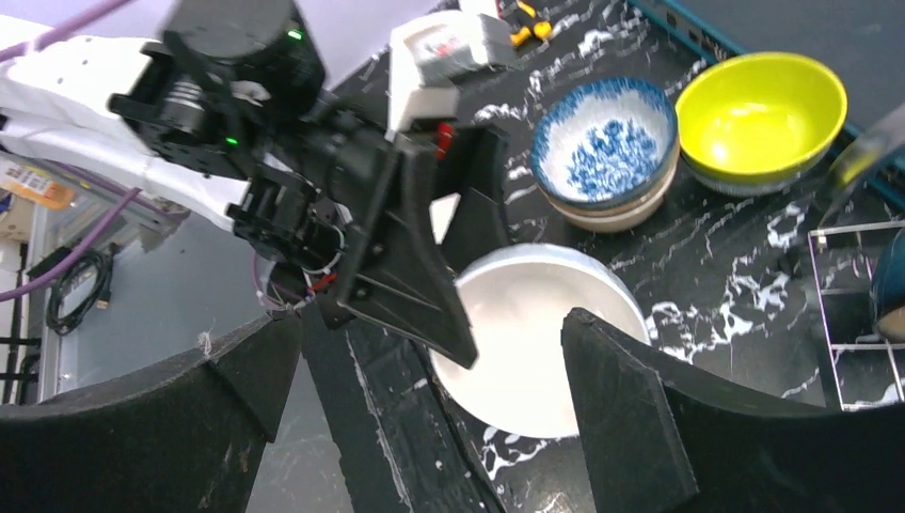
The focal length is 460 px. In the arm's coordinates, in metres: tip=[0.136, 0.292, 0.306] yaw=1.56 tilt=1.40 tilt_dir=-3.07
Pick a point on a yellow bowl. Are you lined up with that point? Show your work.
Yellow bowl: at (762, 109)
Going straight down, the gripper lands at: (548, 409)
Offset right in the picture ≈ 0.193 m
Offset up in the picture ≈ 0.241 m
Picture right, in the arm's axes = (cos(yaw), sin(yaw)) = (cos(1.56), sin(1.56)) = (0.011, 1.000)
Picture up, in the arm's axes = (-sin(yaw), cos(yaw)) = (-1.000, 0.011)
Move = offset right · picture right + offset up · picture up = 0.193 · (0.011, 1.000) + 0.241 · (-1.000, 0.011) = (-0.239, 0.196) m
Goal = tip + move = (0.136, 0.292) + (-0.239, 0.196) = (-0.103, 0.488) m
Length of the move = √((-0.239)² + 0.196²) = 0.309 m
Lined up (within 0.02 m)? 0.309 ≥ 0.02, so no
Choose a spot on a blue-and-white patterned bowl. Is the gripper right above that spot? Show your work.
Blue-and-white patterned bowl: at (604, 136)
Going straight down, the gripper lands at: (548, 409)
Offset right in the picture ≈ 0.065 m
Offset up in the picture ≈ 0.247 m
Picture right, in the arm's axes = (cos(yaw), sin(yaw)) = (cos(1.56), sin(1.56)) = (0.011, 1.000)
Picture up, in the arm's axes = (-sin(yaw), cos(yaw)) = (-1.000, 0.011)
Move = offset right · picture right + offset up · picture up = 0.065 · (0.011, 1.000) + 0.247 · (-1.000, 0.011) = (-0.246, 0.068) m
Goal = tip + move = (0.136, 0.292) + (-0.246, 0.068) = (-0.110, 0.360) m
Length of the move = √((-0.246)² + 0.068²) = 0.255 m
Lined up (within 0.02 m)? 0.255 ≥ 0.02, so no
